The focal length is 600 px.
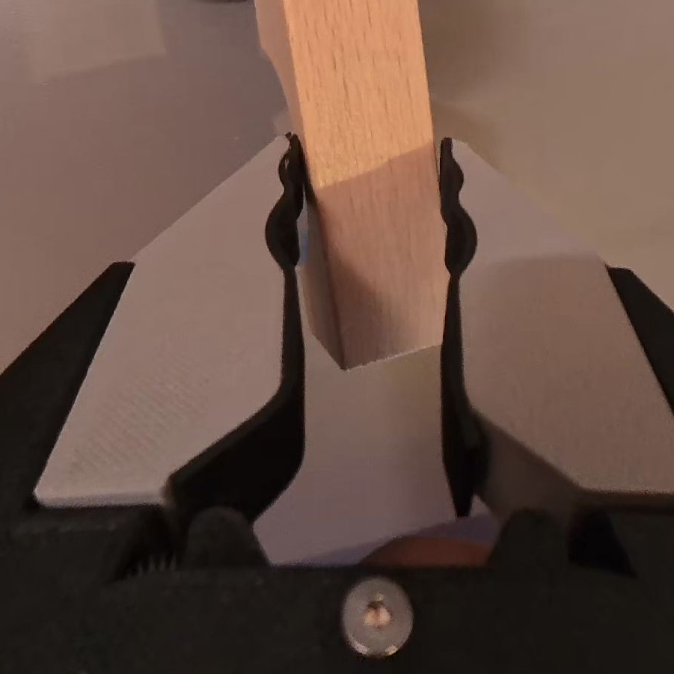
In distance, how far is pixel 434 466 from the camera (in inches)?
10.96

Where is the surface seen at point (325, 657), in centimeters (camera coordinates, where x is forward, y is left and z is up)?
(5.4, 0.0, -2.4)

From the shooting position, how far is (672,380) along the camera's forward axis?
0.076 metres

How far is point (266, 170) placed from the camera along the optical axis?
0.376 ft

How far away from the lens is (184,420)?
0.075 metres

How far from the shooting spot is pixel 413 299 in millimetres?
138

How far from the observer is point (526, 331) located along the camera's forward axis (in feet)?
0.271

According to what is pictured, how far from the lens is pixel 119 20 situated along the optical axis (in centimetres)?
19.7

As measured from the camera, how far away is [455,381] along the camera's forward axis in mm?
78

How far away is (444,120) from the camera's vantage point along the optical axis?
224 mm
